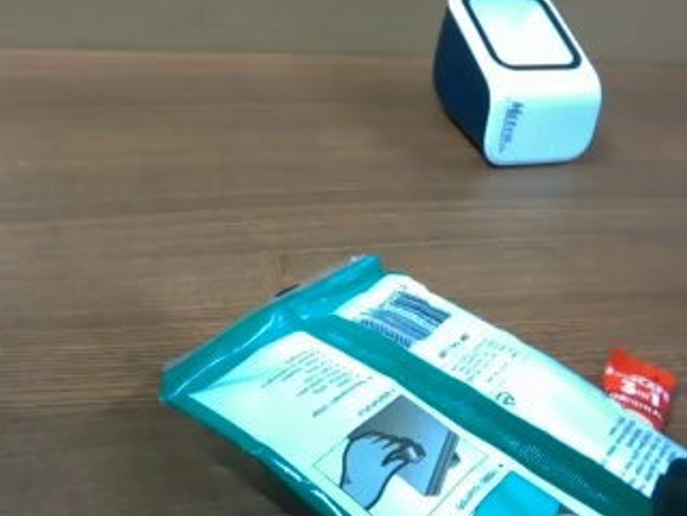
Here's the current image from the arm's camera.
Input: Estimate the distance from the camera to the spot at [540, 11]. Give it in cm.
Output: Roughly 52.0 centimetres.
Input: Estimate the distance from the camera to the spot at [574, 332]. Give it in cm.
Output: Roughly 37.3 centimetres.
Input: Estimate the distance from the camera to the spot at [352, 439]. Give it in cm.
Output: Roughly 24.7 centimetres.
